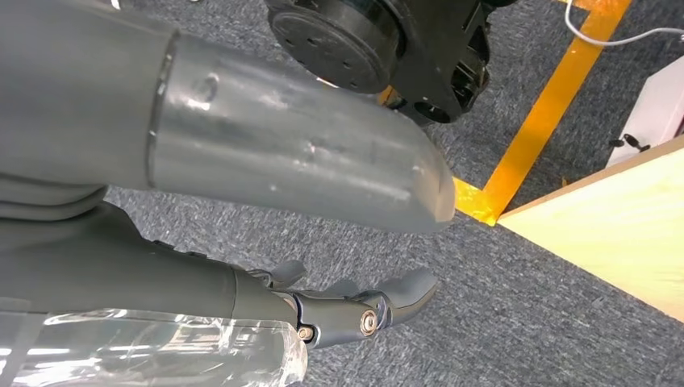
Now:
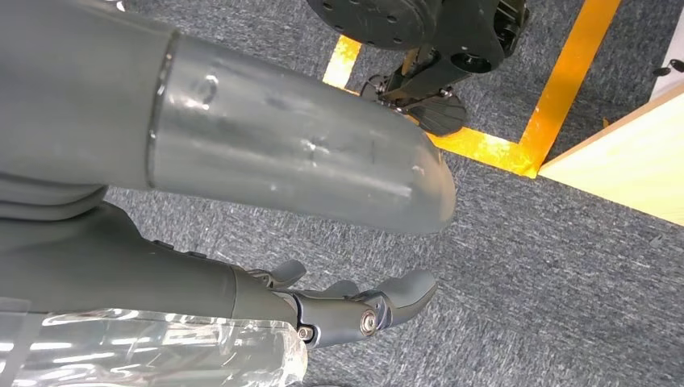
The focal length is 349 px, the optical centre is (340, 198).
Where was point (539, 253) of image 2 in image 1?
[488, 300]
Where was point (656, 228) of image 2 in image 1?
[599, 289]
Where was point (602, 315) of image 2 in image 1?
[540, 368]
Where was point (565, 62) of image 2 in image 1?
[534, 119]
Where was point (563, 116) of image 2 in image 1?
[526, 170]
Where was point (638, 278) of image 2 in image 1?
[577, 336]
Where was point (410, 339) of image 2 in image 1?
[354, 369]
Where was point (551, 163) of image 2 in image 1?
[510, 214]
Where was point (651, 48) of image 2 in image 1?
[611, 119]
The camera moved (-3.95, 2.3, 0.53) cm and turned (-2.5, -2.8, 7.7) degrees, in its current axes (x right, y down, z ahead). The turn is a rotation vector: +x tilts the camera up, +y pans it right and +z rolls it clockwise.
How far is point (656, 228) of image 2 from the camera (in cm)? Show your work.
Match in image 1: (599, 289)
Lens distortion: small
Corrected for the turn = (599, 289) rotated by (2.5, 2.8, -7.7) degrees = (633, 239)
Parallax in x = 633 - 656 = -23 px
Pixels from centre = 633 - 340 = 293 px
Depth = (focal length * move right - pixels from centre * move ahead) / parallax = (349 * (-3.95) - 293 * 0.53) / (-23) = (-1378.55 - 155.29) / (-23) = -1533.84 / (-23) = 66.7 cm
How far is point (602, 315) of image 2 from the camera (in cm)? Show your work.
Match in image 1: (540, 368)
Lens distortion: small
Corrected for the turn = (540, 368) rotated by (2.5, 2.8, -7.7) degrees = (580, 325)
Parallax in x = 580 - 602 = -22 px
Pixels from centre = 580 - 340 = 240 px
Depth = (focal length * move right - pixels from centre * move ahead) / parallax = (349 * (-3.95) - 240 * 0.53) / (-22) = (-1378.55 - 127.2) / (-22) = -1505.75 / (-22) = 68.4 cm
